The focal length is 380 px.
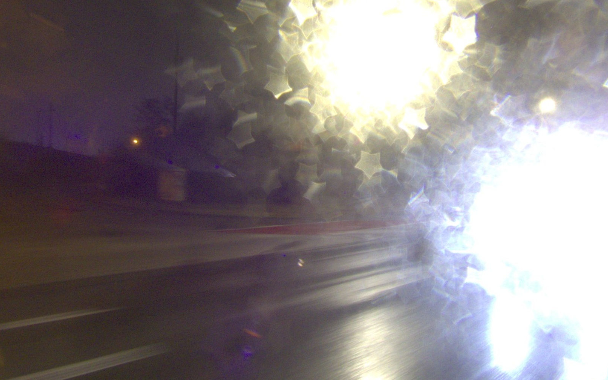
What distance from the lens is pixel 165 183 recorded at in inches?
1017

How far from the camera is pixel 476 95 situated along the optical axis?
22.2m

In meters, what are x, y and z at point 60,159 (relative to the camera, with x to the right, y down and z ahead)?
(-43.11, -5.24, 67.74)

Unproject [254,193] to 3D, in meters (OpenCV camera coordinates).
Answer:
(-3.45, 0.23, 26.33)

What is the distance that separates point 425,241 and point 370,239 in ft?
5.00

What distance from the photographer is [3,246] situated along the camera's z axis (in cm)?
869

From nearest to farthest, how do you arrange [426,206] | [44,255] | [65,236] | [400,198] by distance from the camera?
[44,255] < [65,236] < [426,206] < [400,198]

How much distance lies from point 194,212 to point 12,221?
763 centimetres

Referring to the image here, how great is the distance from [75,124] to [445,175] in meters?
41.5

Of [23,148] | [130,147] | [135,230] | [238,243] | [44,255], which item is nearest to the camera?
[44,255]

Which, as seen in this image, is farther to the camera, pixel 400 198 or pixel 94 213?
pixel 400 198

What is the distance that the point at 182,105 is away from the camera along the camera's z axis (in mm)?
42192

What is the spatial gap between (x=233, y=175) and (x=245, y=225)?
11.3 meters

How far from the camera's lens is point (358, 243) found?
32.3 ft

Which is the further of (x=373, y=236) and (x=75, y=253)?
(x=373, y=236)

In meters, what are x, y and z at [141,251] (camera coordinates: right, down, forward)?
(-3.53, 1.30, 8.32)

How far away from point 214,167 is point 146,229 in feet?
46.7

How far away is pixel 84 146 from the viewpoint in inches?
996

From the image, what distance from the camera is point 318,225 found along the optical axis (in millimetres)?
14950

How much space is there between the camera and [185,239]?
10.1 m

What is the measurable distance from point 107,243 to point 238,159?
16.0 meters

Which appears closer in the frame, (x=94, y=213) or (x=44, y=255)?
(x=44, y=255)

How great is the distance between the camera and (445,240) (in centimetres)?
1034
